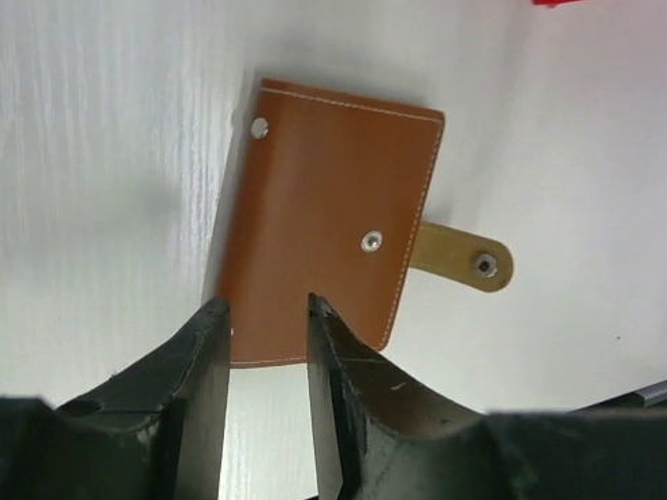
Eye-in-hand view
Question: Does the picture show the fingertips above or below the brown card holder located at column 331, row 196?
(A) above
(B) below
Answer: (B) below

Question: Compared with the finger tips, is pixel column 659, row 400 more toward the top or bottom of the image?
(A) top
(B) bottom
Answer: (B) bottom

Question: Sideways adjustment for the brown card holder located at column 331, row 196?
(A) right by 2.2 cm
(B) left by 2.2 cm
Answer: (A) right by 2.2 cm

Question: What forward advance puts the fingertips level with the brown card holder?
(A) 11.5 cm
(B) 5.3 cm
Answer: (B) 5.3 cm

